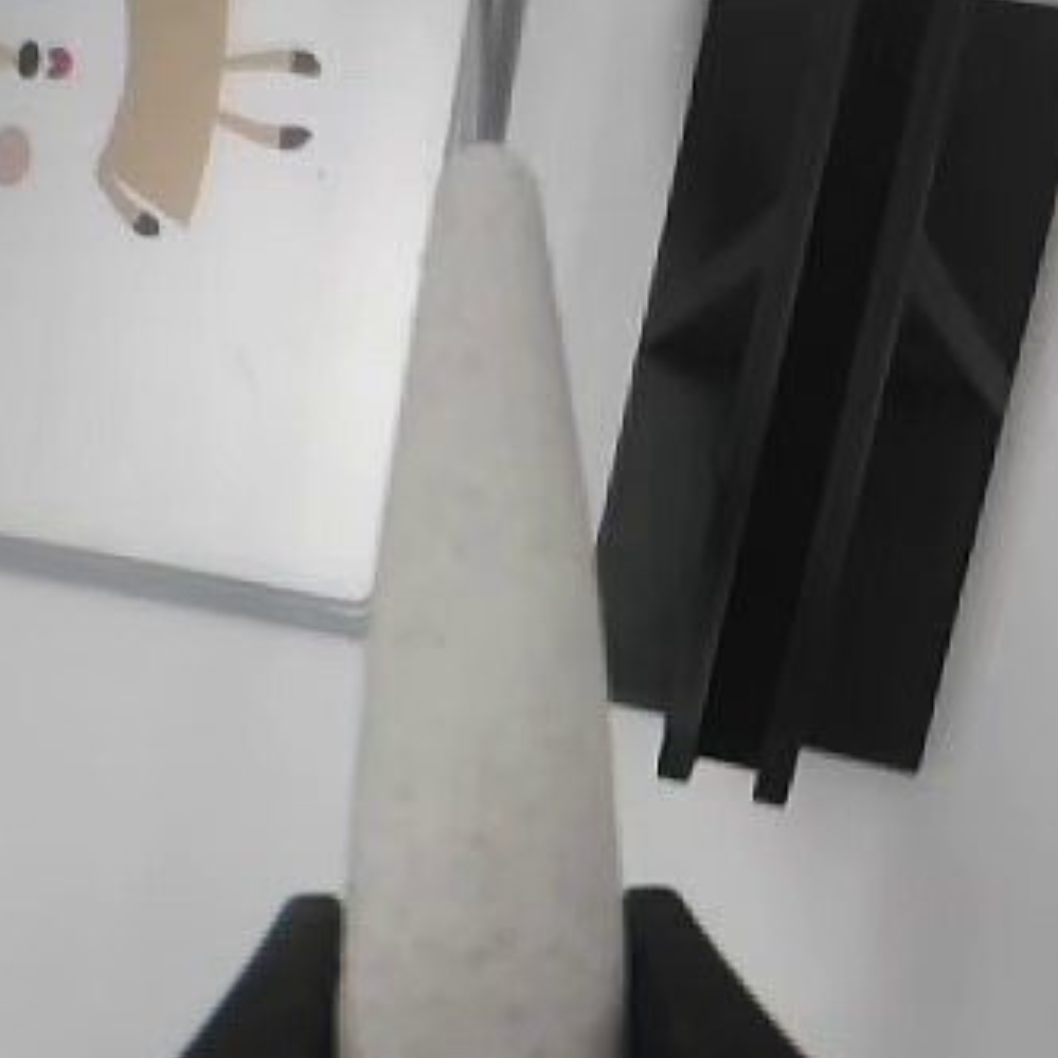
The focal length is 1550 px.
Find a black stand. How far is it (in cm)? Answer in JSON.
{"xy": [872, 154], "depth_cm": 20.9}
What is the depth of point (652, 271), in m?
0.336
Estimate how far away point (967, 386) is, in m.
0.291
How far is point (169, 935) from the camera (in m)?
0.368
